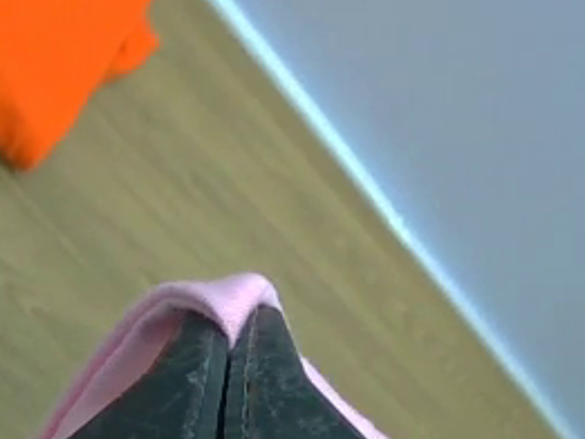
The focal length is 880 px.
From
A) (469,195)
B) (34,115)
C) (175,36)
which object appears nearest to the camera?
(34,115)

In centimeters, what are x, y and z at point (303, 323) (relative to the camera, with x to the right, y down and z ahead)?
(0.8, 8.2, 69.3)

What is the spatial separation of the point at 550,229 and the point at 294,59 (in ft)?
0.892

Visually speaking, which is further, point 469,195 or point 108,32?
point 469,195

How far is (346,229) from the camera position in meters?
0.767

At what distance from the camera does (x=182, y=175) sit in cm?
63.8

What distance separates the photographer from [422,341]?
31.82 inches

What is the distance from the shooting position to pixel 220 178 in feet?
2.190

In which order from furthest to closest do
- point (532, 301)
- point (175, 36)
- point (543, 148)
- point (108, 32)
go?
point (532, 301) > point (543, 148) > point (175, 36) > point (108, 32)

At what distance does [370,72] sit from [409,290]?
0.209 metres

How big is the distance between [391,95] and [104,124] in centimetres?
26.0

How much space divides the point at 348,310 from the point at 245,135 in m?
0.171

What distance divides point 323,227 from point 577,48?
0.804 feet

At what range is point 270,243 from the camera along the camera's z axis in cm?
68.8

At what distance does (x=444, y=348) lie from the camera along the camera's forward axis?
830 mm

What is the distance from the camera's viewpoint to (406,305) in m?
0.805

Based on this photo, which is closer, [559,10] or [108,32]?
[108,32]

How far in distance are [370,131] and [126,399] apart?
0.690 metres

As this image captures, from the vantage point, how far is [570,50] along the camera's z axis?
25.76 inches

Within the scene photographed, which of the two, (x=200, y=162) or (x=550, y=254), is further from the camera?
(x=550, y=254)

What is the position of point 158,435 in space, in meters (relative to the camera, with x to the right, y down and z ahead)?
(-0.014, 0.022, 0.088)

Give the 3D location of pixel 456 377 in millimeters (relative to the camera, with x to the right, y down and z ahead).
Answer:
(155, 150, 834)

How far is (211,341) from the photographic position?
120 mm
